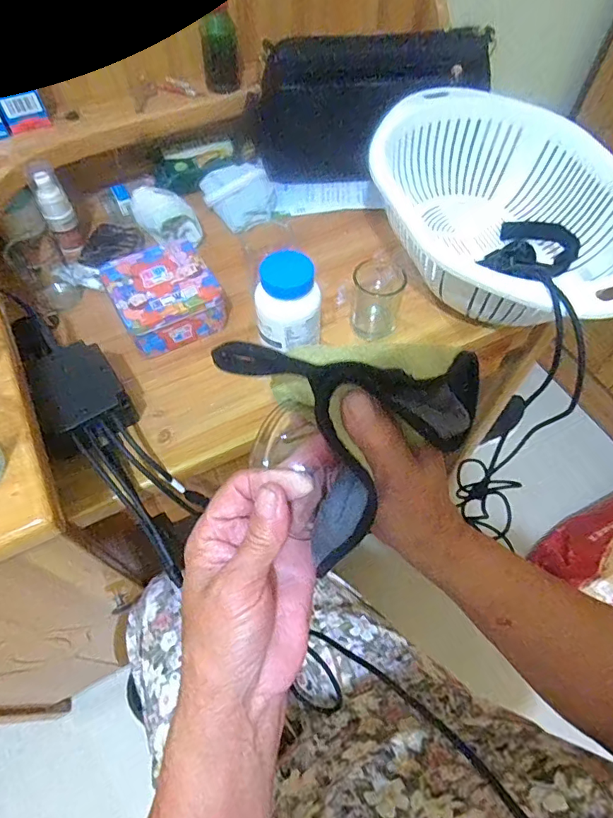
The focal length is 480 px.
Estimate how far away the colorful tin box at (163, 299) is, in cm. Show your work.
Edges: (118, 316), (215, 276)
Actual span ~ 10.9 cm
Span in the image = sqrt((215 - 118)**2 + (316 - 276)**2) = 105 px
Distance from the camera = focal length * actual span / span in the image = 480 * 10.9 / 105 = 49.8 cm
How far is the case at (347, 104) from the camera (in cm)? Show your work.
Edges: (251, 104), (490, 89)
Actual span ~ 29.8 cm
Span in the image = sqrt((490 - 251)**2 + (104 - 89)**2) = 239 px
Distance from the camera = focal length * actual span / span in the image = 480 * 29.8 / 239 = 59.8 cm
